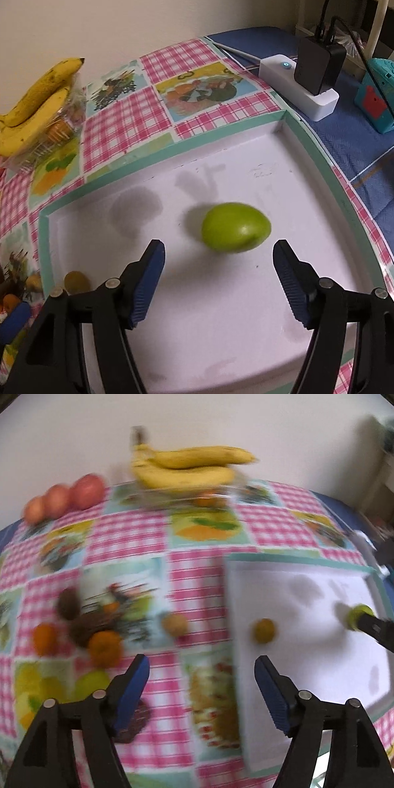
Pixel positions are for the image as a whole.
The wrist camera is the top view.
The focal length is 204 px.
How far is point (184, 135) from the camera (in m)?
0.21
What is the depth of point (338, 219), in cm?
15.9
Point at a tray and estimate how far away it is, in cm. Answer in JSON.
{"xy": [165, 155], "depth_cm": 18.3}
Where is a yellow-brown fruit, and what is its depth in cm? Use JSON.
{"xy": [76, 281], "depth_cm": 14.0}
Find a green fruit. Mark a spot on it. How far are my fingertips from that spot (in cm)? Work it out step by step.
Where the fingertips would meet: at (219, 246), depth ≈ 12.9 cm
Green fruit: at (235, 232), depth ≈ 13.6 cm
Forward = object depth − fingertip depth = 13.6 − 12.9 = 0.7 cm
Right of the fingertips ≈ 1.2 cm
Down from the fingertips ≈ -0.8 cm
Straight-line distance = √(forward² + right² + down²) = √(0.7² + 1.2² + (-0.8)²) = 1.6 cm
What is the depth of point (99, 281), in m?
0.16
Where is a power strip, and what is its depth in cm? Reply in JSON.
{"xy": [299, 91], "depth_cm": 20.9}
